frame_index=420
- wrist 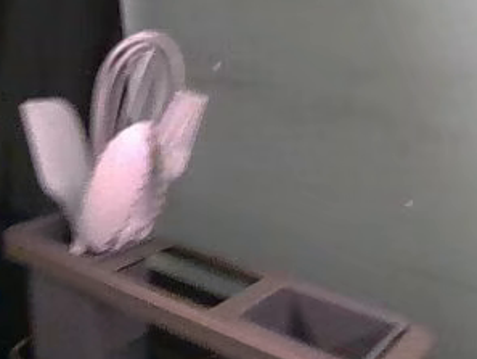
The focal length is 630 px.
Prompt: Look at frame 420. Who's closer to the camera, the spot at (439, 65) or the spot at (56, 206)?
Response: spot at (439, 65)

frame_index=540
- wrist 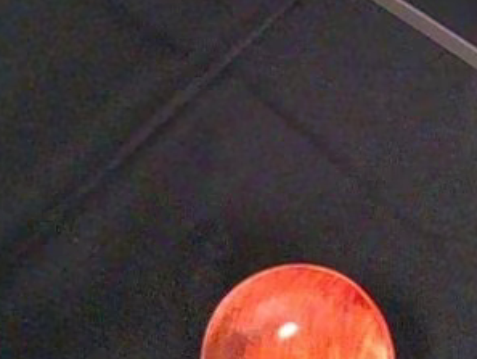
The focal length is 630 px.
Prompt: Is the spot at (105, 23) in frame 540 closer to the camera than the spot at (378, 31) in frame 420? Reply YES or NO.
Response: YES

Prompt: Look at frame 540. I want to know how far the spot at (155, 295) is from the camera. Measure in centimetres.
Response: 23.3

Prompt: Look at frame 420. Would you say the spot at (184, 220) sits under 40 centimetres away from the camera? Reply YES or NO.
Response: NO

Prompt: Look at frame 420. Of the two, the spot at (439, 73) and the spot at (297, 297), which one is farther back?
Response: spot at (439, 73)

